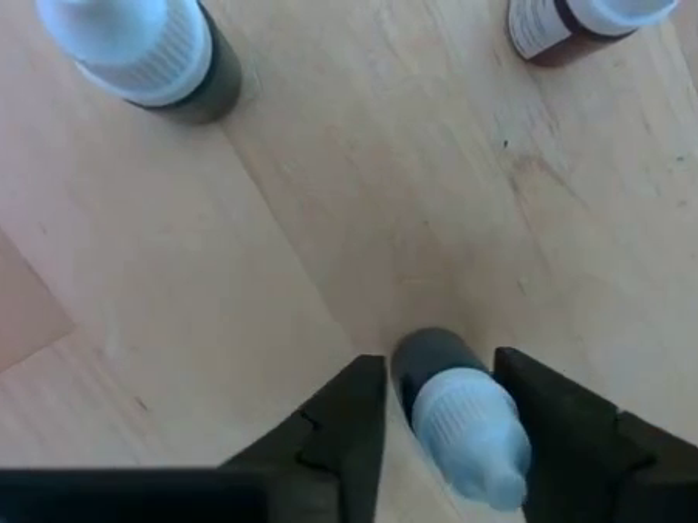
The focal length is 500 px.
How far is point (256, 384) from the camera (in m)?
0.11
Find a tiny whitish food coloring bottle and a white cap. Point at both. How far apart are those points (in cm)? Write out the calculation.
Tiny whitish food coloring bottle: pixel (561, 30), depth ≈ 8.4 cm
White cap: pixel (471, 434), depth ≈ 7.6 cm
Offset across the image ≈ 6.7 cm
Depth offset = 8.4 - 7.6 = 0.8 cm
Straight-line distance = √(offset across the image² + depth offset²) = √(6.7² + 0.8²) = 6.7 cm
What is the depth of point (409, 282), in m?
0.11
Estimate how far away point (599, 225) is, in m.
0.12
